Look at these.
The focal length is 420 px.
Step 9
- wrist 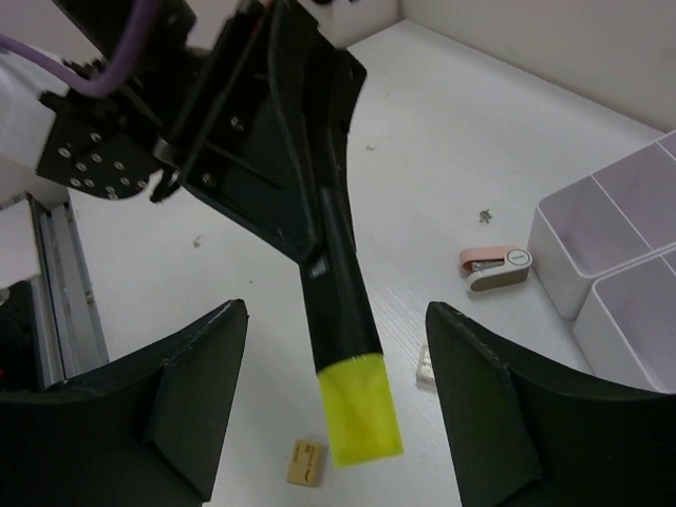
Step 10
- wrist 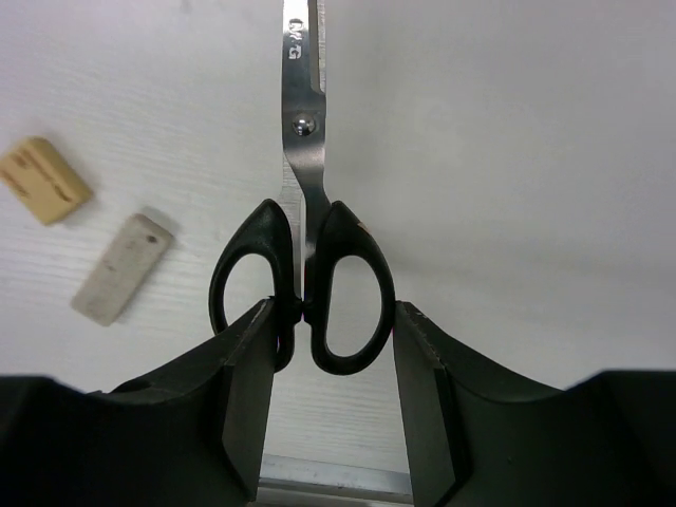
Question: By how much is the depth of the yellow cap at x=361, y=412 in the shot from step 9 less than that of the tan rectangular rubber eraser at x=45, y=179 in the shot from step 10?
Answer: 3.9 centimeters

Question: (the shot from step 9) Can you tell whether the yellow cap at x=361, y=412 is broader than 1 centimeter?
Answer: yes

